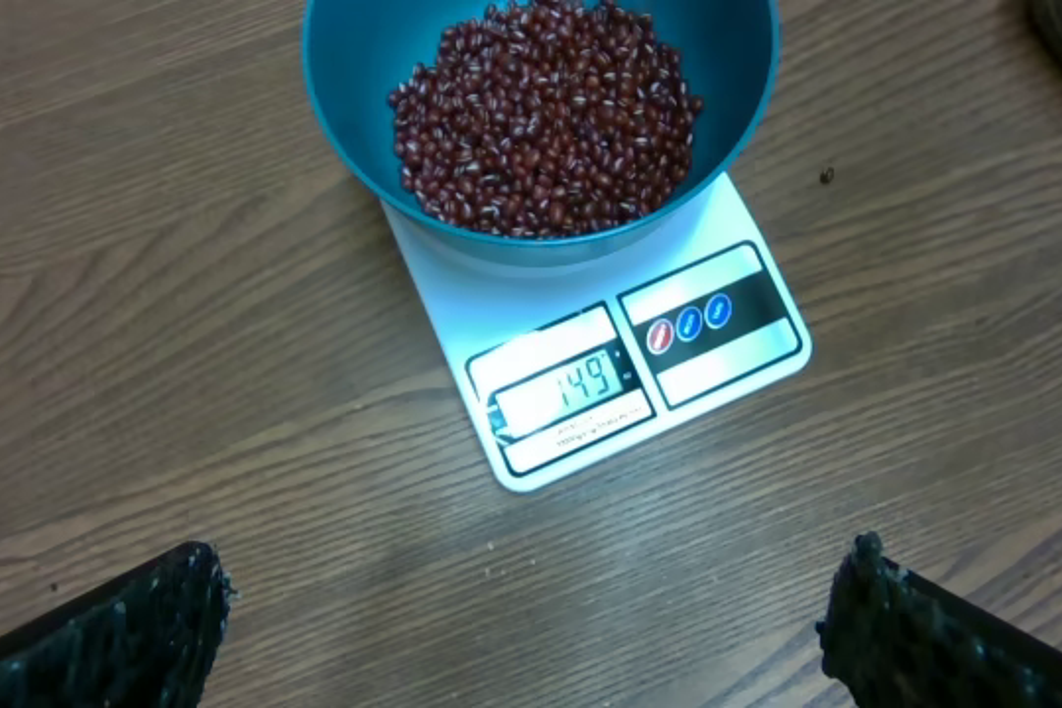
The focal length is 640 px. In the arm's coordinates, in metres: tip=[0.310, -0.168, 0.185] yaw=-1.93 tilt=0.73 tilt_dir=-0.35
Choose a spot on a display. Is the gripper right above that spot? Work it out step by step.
Display: pixel (567, 390)
Where the gripper would land: (540, 550)
Error right in the image ≈ 0.012 m
Error up in the image ≈ 0.068 m
Image right, in the arm's axes = (cos(yaw), sin(yaw)) = (cos(-1.93), sin(-1.93)) = (-0.352, -0.936)
Image up, in the arm's axes = (-sin(yaw), cos(yaw)) = (0.936, -0.352)
Move = error right × image right + error up × image up = 0.012 × (-0.352, -0.936) + 0.068 × (0.936, -0.352) = (0.059, -0.035) m
New position = tip + move = (0.310, -0.168) + (0.059, -0.035) = (0.369, -0.203) m
Length of the move = √(0.059² + (-0.035)²) = 0.069 m
Lined up (within 0.02 m)? 0.069 ≥ 0.02, so no
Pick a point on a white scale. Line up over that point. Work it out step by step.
White scale: pixel (602, 347)
Where the gripper would land: (540, 550)
Error right in the image ≈ 0.027 m
Error up in the image ≈ 0.086 m
Image right, in the arm's axes = (cos(yaw), sin(yaw)) = (cos(-1.93), sin(-1.93)) = (-0.352, -0.936)
Image up, in the arm's axes = (-sin(yaw), cos(yaw)) = (0.936, -0.352)
Move = error right × image right + error up × image up = 0.027 × (-0.352, -0.936) + 0.086 × (0.936, -0.352) = (0.071, -0.056) m
New position = tip + move = (0.310, -0.168) + (0.071, -0.056) = (0.381, -0.224) m
Length of the move = √(0.071² + (-0.056)²) = 0.090 m
Lined up already (within 0.02 m)? 0.090 ≥ 0.02, so no
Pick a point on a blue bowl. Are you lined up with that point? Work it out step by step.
Blue bowl: pixel (370, 38)
Where the gripper would land: (540, 550)
Error right in the image ≈ -0.069 m
Error up in the image ≈ 0.201 m
Image right, in the arm's axes = (cos(yaw), sin(yaw)) = (cos(-1.93), sin(-1.93)) = (-0.352, -0.936)
Image up, in the arm's axes = (-sin(yaw), cos(yaw)) = (0.936, -0.352)
Move = error right × image right + error up × image up = -0.069 × (-0.352, -0.936) + 0.201 × (0.936, -0.352) = (0.212, -0.006) m
New position = tip + move = (0.310, -0.168) + (0.212, -0.006) = (0.522, -0.174) m
Length of the move = √(0.212² + (-0.006)²) = 0.212 m
Lined up (within 0.02 m)? 0.212 ≥ 0.02, so no
